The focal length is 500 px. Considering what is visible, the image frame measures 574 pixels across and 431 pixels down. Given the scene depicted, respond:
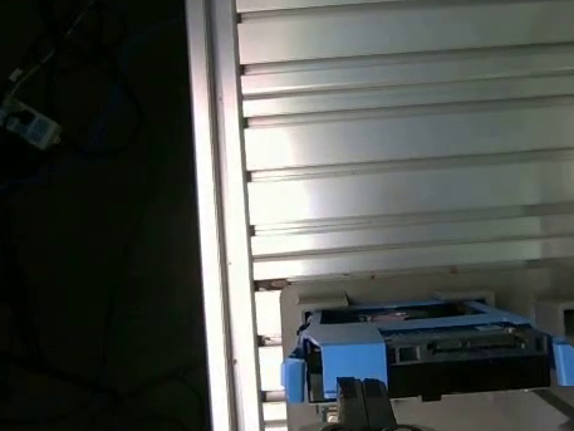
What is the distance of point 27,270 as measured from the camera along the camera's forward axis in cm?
124.7

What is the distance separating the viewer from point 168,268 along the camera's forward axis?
1.23 meters

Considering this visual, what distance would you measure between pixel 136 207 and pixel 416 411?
1.02m

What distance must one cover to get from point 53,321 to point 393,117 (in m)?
1.13

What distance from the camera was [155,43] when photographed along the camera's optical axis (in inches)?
49.48

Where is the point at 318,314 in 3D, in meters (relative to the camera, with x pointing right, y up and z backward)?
(0.019, -0.059, -0.296)

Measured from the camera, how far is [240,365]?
0.36 metres

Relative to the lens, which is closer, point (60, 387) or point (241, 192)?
point (241, 192)

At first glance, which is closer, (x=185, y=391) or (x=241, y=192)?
(x=241, y=192)

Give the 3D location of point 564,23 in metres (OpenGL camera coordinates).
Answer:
(0.207, 0.144, -0.351)

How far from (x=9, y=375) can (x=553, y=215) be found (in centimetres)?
130.0

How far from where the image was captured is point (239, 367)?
0.36 meters

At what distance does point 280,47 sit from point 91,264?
1016 millimetres

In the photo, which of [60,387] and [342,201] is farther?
[60,387]

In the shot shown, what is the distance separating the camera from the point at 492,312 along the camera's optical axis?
0.26m

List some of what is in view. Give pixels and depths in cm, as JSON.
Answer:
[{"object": "grey holder", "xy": [430, 285], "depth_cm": 35.0}, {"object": "disk", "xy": [430, 344], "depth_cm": 20.1}]

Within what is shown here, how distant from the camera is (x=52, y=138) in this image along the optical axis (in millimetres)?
1254

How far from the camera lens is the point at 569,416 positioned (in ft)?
0.73
